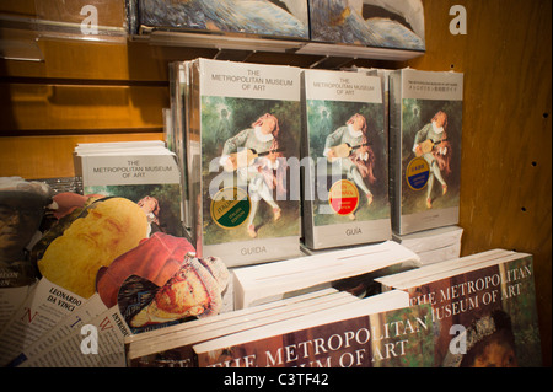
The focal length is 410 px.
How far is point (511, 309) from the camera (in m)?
0.47
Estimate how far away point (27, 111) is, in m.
0.53
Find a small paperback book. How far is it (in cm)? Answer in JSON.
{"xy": [246, 160], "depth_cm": 47.8}
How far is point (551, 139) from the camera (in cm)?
45.2
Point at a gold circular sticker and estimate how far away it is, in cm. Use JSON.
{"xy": [230, 207], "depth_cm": 47.7}
